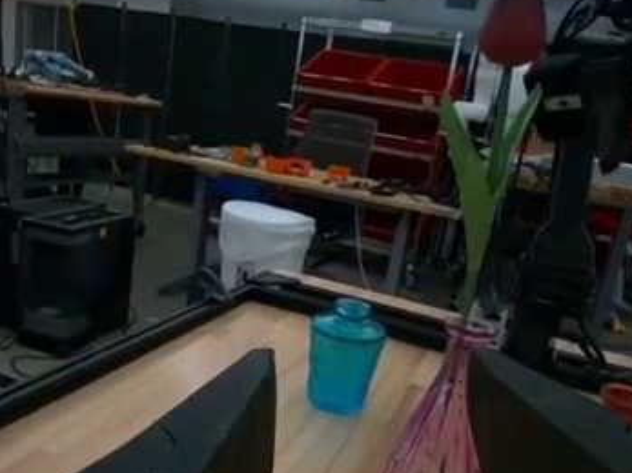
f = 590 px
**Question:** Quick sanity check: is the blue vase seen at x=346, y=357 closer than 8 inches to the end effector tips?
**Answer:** no

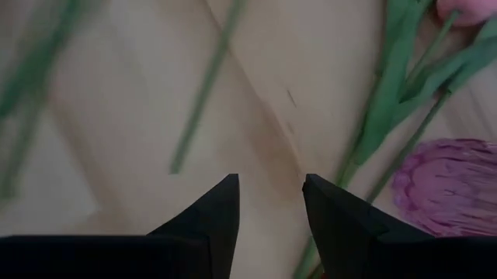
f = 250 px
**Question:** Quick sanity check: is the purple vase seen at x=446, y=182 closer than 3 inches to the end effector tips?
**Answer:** no

